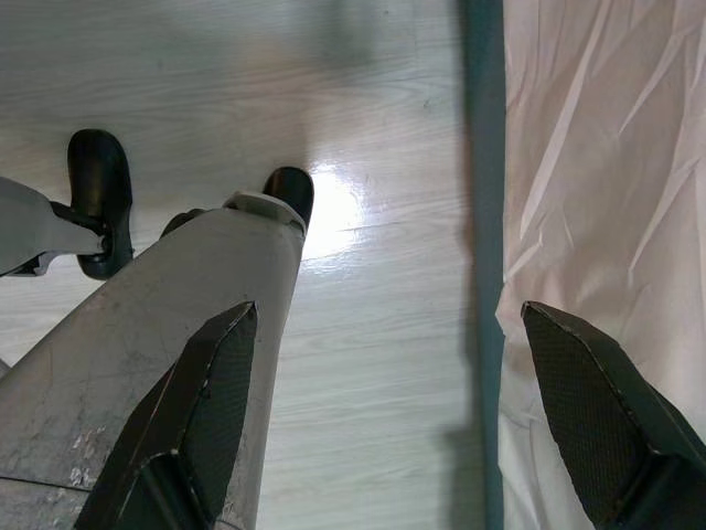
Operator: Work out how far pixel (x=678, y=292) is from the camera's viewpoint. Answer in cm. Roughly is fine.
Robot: Close to 25 cm.
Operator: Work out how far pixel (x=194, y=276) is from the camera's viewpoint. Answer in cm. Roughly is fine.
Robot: Close to 15 cm.
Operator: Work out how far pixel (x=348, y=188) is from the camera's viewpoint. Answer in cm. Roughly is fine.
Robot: Close to 60 cm.
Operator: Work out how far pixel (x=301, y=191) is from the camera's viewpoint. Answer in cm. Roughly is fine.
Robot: Close to 59 cm.
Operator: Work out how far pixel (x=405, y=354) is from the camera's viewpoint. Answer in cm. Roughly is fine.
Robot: Close to 68 cm.
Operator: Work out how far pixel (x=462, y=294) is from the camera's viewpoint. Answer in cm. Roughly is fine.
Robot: Close to 65 cm.
